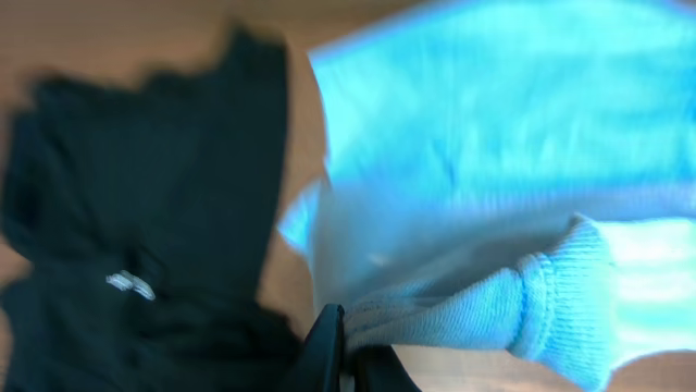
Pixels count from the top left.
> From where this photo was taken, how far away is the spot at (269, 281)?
Estimated at 15 inches.
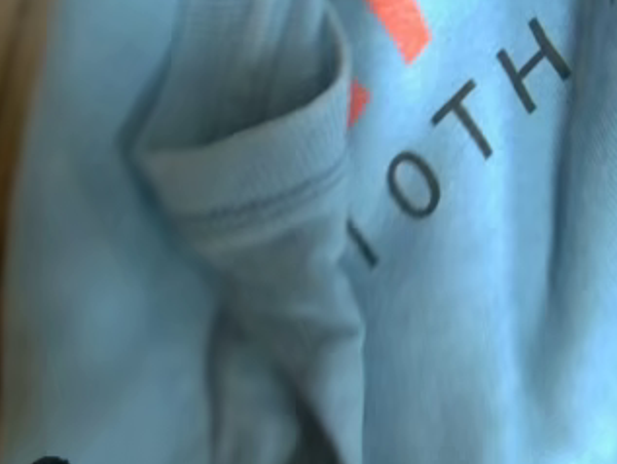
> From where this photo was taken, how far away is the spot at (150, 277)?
Estimated at 6 inches.
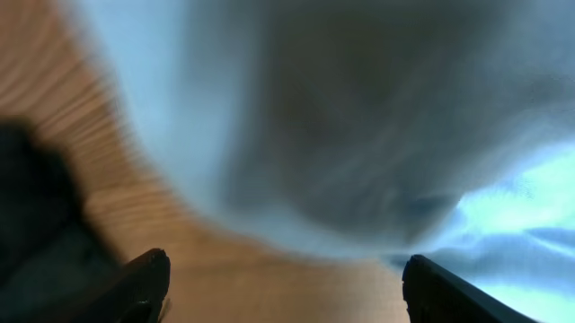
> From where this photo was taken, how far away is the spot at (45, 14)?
Estimated at 6 inches.
